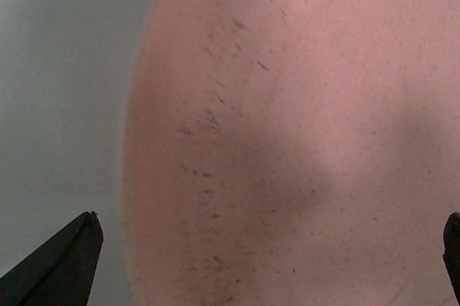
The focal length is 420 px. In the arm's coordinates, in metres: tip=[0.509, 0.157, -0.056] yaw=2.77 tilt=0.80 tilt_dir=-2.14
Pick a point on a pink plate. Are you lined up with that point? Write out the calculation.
Pink plate: at (364, 79)
Where the gripper would land if lowered vertically: (246, 218)
Error right in the image ≈ 0.038 m
Error up in the image ≈ 0.043 m
Image right, in the arm's axes = (cos(yaw), sin(yaw)) = (cos(2.77), sin(2.77)) = (-0.932, 0.363)
Image up, in the arm's axes = (-sin(yaw), cos(yaw)) = (-0.363, -0.932)
Move = error right × image right + error up × image up = 0.038 × (-0.932, 0.363) + 0.043 × (-0.363, -0.932) = (-0.051, -0.026) m
Target = tip + move = (0.509, 0.157) + (-0.051, -0.026) = (0.458, 0.131) m
Distance to move = √((-0.051)² + (-0.026)²) = 0.057 m
Lined up (within 0.02 m)? 0.057 ≥ 0.02, so no
